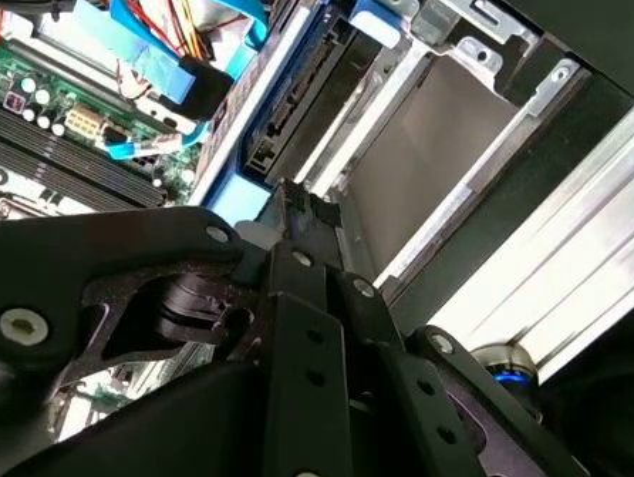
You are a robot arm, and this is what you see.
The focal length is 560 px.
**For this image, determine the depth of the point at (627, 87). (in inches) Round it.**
7 inches from the camera.

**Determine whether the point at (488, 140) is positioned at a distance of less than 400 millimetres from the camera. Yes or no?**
yes

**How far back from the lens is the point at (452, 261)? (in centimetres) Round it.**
Roughly 22 centimetres from the viewpoint.

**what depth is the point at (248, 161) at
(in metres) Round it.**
Its depth is about 0.21 metres.

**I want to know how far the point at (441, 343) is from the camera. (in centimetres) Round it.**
12 centimetres.

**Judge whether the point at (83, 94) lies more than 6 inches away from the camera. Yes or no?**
yes

